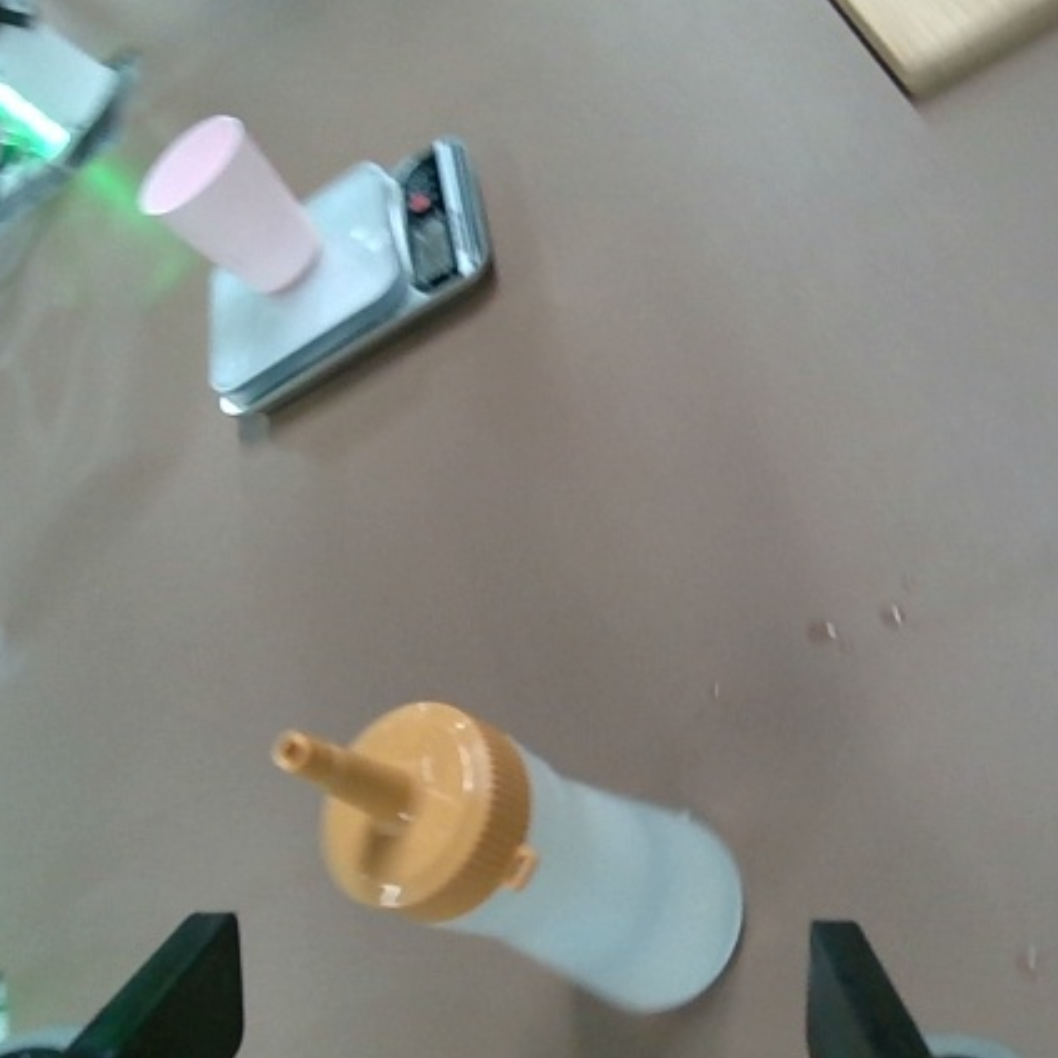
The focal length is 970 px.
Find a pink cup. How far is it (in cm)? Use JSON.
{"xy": [208, 188], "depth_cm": 54.5}
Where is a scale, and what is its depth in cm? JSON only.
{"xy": [403, 233], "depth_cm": 60.7}
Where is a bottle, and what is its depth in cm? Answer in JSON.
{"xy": [448, 831], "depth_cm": 22.5}
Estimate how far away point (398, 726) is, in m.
0.250
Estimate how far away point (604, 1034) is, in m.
0.352
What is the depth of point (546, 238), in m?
0.577
